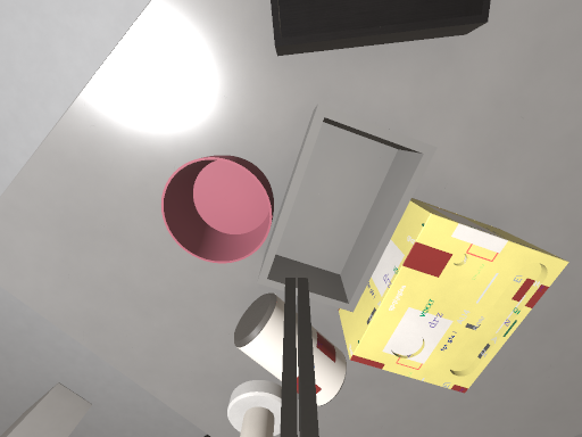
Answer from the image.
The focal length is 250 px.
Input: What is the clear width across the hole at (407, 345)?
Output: 31 millimetres
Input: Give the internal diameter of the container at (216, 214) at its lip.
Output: 89 millimetres
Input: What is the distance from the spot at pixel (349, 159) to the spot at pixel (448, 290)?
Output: 144 millimetres
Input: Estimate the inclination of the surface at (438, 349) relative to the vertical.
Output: 90°
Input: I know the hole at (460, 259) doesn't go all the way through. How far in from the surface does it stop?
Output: 4 millimetres
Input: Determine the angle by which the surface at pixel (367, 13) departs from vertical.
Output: 90°
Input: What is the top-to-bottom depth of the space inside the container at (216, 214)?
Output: 53 millimetres
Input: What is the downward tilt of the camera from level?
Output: 71°
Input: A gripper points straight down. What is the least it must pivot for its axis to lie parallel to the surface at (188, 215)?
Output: 6°
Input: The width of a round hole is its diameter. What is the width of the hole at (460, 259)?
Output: 12 millimetres
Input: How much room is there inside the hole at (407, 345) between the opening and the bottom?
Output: 3 millimetres
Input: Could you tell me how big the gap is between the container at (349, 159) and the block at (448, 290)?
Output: 12 millimetres
